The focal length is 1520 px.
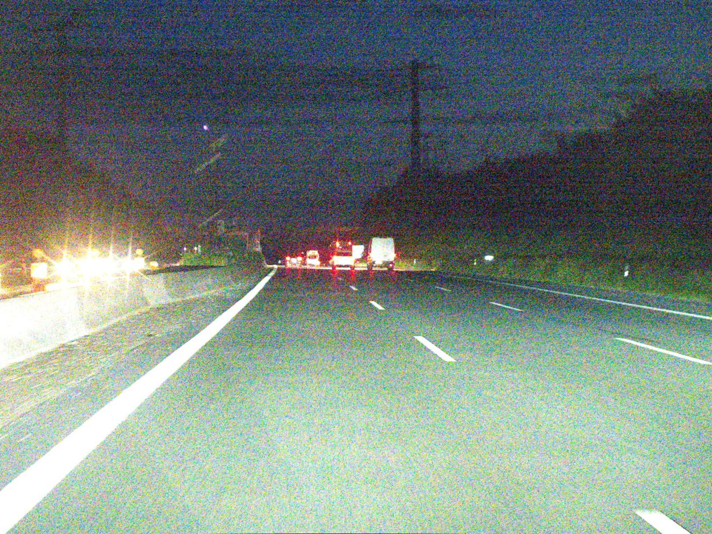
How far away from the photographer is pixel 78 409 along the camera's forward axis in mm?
13869

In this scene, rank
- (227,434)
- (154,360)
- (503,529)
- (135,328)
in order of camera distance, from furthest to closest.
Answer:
(135,328)
(154,360)
(227,434)
(503,529)

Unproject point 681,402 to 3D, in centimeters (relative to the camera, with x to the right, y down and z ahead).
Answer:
(325, 134, 1529)

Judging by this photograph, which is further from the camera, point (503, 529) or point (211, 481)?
point (211, 481)

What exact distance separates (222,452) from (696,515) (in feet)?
12.2

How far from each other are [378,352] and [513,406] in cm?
745

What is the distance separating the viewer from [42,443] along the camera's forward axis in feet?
37.8

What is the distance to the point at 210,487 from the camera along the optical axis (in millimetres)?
9529

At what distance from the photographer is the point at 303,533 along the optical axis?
8137mm

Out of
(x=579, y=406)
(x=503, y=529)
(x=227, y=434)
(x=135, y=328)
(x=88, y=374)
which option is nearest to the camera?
(x=503, y=529)

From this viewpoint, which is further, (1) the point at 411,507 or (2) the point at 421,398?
(2) the point at 421,398

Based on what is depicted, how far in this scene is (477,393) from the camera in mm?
16072

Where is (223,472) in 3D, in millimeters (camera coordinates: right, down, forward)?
(-882, 1361, 10127)

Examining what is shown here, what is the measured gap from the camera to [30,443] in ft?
37.9

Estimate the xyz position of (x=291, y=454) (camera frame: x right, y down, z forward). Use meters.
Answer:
(-0.47, 1.35, 11.08)

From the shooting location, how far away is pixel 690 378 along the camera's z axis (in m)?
18.2

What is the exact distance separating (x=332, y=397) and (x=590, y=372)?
4707 mm

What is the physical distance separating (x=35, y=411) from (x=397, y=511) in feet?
19.2

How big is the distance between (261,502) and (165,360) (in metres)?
10.9

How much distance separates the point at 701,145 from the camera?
3011 inches

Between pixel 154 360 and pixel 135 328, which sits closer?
pixel 154 360

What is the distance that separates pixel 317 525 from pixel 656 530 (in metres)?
1.83

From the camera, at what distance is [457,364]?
19.7 metres
